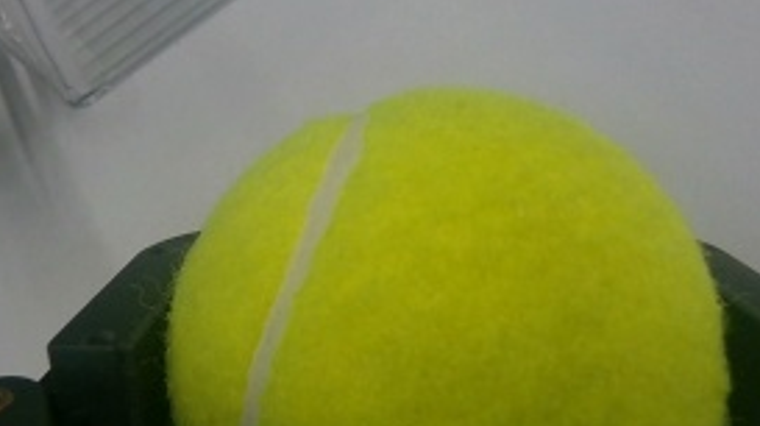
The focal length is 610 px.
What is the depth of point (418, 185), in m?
0.063
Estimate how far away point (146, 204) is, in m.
0.203
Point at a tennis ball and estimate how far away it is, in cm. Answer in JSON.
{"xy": [449, 357], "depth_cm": 5.8}
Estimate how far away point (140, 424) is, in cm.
7.4
